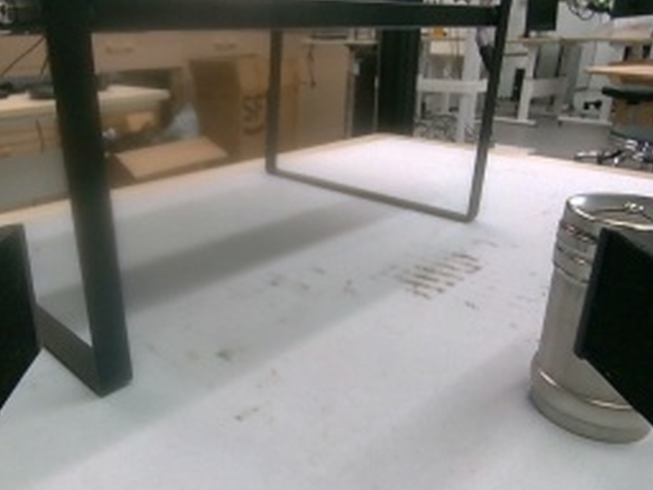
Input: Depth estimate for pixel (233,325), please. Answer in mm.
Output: 265 millimetres
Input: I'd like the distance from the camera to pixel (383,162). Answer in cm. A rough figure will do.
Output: 60 centimetres
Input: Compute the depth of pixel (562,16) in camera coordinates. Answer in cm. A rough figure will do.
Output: 420 centimetres
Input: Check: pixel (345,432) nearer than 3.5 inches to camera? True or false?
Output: False
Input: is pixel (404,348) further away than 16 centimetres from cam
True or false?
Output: True
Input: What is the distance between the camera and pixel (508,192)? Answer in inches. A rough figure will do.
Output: 20 inches
